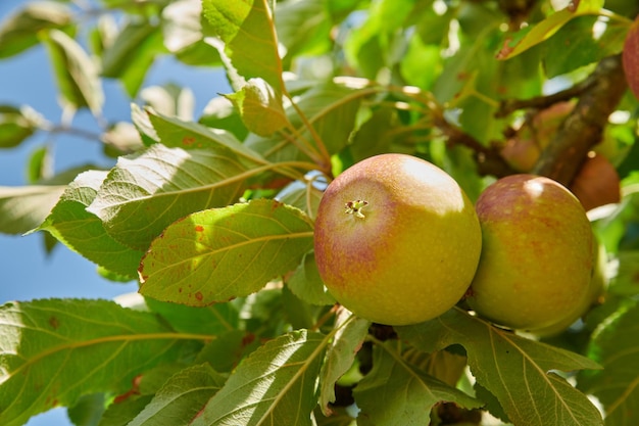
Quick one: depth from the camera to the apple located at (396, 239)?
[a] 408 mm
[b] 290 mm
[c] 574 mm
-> [a] 408 mm
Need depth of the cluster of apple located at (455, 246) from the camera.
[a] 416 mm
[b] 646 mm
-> [a] 416 mm
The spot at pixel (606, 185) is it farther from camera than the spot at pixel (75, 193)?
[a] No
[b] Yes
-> [b] Yes
